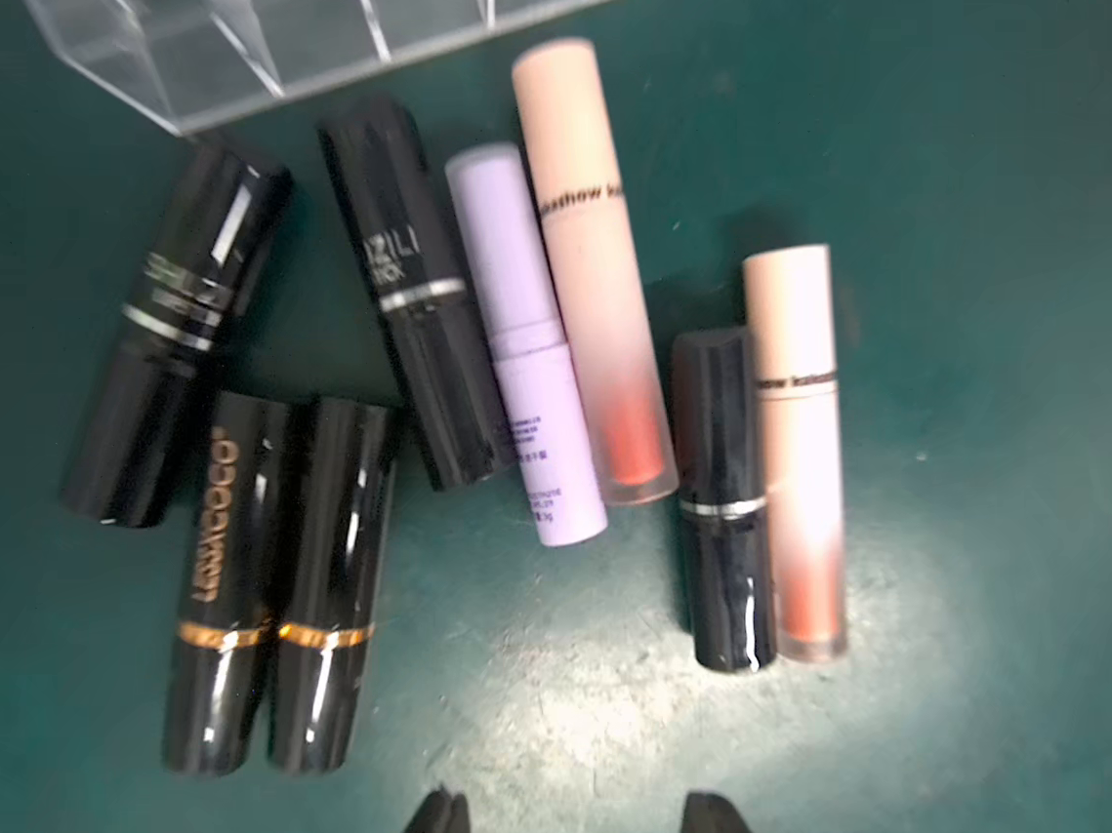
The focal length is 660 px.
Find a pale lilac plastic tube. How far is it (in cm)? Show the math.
Location: (494, 209)
Edges: (492, 353), (564, 335)
Size in the image = sqrt((564 - 492)**2 + (353 - 335)**2) = 74 px
Real size ~ 1.6 cm
Depth = focal length * real size / size in the image = 660 * 1.6 / 74 = 14.3 cm
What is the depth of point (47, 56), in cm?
13.4
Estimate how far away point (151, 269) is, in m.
0.127
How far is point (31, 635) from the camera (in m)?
0.150
